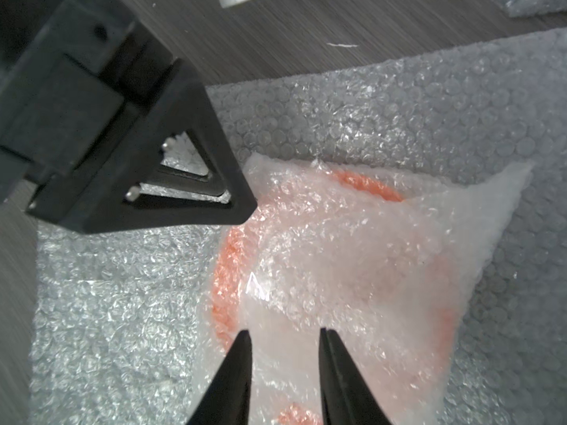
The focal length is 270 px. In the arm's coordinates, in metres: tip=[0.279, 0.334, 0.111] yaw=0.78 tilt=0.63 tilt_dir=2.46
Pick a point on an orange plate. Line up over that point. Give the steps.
Orange plate: at (228, 247)
Where the gripper would land: (306, 297)
Offset right in the picture ≈ -0.050 m
Offset up in the picture ≈ 0.027 m
Picture right, in the arm's axes = (cos(yaw), sin(yaw)) = (cos(0.78), sin(0.78)) = (0.711, 0.703)
Picture up, in the arm's axes = (-sin(yaw), cos(yaw)) = (-0.703, 0.711)
Move = offset right * picture right + offset up * picture up = -0.050 * (0.711, 0.703) + 0.027 * (-0.703, 0.711) = (-0.055, -0.016) m
Target = tip + move = (0.279, 0.334) + (-0.055, -0.016) = (0.224, 0.318) m
Length of the move = sqrt((-0.055)^2 + (-0.016)^2) = 0.057 m
Lined up already (within 0.02 m)? 0.057 >= 0.02, so no
